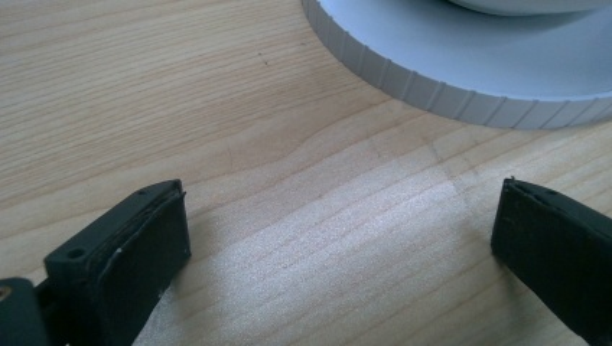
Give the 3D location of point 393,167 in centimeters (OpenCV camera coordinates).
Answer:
(3.8, -0.2, 13.7)

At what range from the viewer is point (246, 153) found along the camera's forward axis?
13.8cm

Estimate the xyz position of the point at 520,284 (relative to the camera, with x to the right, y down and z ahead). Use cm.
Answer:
(8.1, 4.2, 11.8)

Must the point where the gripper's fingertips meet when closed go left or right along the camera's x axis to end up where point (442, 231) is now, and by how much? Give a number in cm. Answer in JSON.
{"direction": "right", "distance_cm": 4.5}

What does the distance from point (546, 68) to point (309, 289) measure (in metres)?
0.14

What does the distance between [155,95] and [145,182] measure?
45mm

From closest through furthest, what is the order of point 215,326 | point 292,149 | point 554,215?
point 554,215 → point 215,326 → point 292,149

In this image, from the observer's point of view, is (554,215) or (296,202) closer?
(554,215)

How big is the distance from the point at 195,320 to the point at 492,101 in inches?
5.82

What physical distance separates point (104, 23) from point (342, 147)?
14.7 cm

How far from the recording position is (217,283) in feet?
0.38

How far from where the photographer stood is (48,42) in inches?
6.38

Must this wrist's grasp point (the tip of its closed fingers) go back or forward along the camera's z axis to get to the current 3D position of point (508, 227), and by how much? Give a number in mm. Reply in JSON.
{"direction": "back", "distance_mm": 23}

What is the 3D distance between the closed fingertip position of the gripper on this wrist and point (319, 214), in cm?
1.7

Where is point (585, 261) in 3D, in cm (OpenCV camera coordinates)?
(6.2, 2.0, 7.0)

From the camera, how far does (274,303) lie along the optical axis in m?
0.11

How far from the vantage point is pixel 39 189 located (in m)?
0.13

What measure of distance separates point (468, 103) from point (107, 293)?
0.15 m

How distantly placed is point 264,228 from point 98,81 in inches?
4.39

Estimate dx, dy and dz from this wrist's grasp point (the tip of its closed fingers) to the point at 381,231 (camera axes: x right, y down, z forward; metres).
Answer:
(0.020, 0.016, 0.011)

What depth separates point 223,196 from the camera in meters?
0.13

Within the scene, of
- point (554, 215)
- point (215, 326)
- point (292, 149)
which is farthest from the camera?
point (292, 149)

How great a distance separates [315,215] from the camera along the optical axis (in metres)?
0.13

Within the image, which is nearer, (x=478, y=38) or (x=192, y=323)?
(x=192, y=323)

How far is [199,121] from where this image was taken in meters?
0.14

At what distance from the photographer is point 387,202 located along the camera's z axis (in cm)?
13.0
